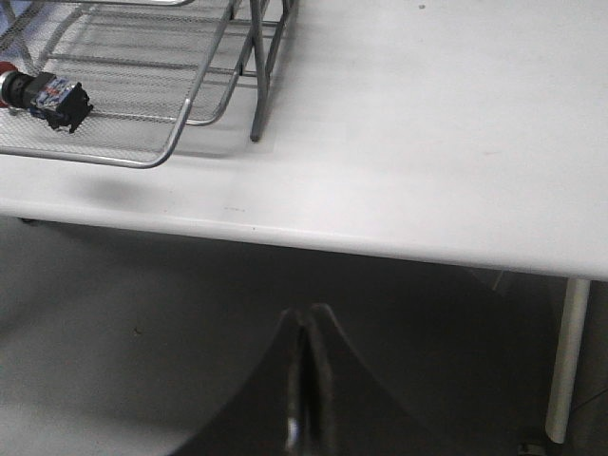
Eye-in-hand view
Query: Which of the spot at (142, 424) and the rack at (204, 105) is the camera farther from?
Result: spot at (142, 424)
